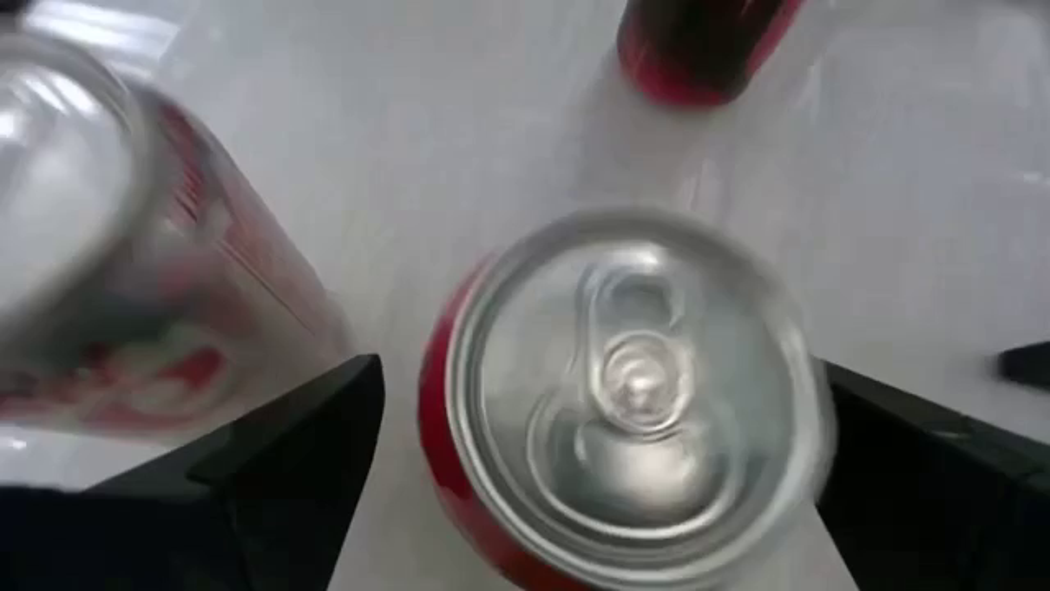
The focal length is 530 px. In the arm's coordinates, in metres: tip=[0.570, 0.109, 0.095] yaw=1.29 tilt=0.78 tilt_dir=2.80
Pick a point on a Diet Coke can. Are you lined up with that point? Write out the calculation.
Diet Coke can: at (166, 296)
Going straight down, the gripper lands at: (575, 385)
Gap right in the picture ≈ -0.068 m
Gap up in the picture ≈ 0.005 m
Picture right, in the arm's axes = (cos(yaw), sin(yaw)) = (cos(1.29), sin(1.29)) = (0.277, 0.961)
Picture up, in the arm's axes = (-sin(yaw), cos(yaw)) = (-0.961, 0.277)
Move = gap right × picture right + gap up × picture up = -0.068 × (0.277, 0.961) + 0.005 × (-0.961, 0.277) = (-0.024, -0.064) m
Target = tip + move = (0.570, 0.109) + (-0.024, -0.064) = (0.546, 0.045) m
Distance to move = √((-0.024)² + (-0.064)²) = 0.068 m
Lined up (within 0.02 m)? 0.068 ≥ 0.02, so no
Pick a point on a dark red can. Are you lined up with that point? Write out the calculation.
Dark red can: at (694, 43)
Going straight down, the gripper lands at: (575, 385)
Gap right in the picture ≈ 0.058 m
Gap up in the picture ≈ 0.145 m
Picture right, in the arm's axes = (cos(yaw), sin(yaw)) = (cos(1.29), sin(1.29)) = (0.277, 0.961)
Picture up, in the arm's axes = (-sin(yaw), cos(yaw)) = (-0.961, 0.277)
Move = gap right × picture right + gap up × picture up = 0.058 × (0.277, 0.961) + 0.145 × (-0.961, 0.277) = (-0.123, 0.096) m
Target = tip + move = (0.570, 0.109) + (-0.123, 0.096) = (0.447, 0.205) m
Distance to move = √((-0.123)² + 0.096²) = 0.156 m
Lined up (within 0.02 m)? 0.156 ≥ 0.02, so no
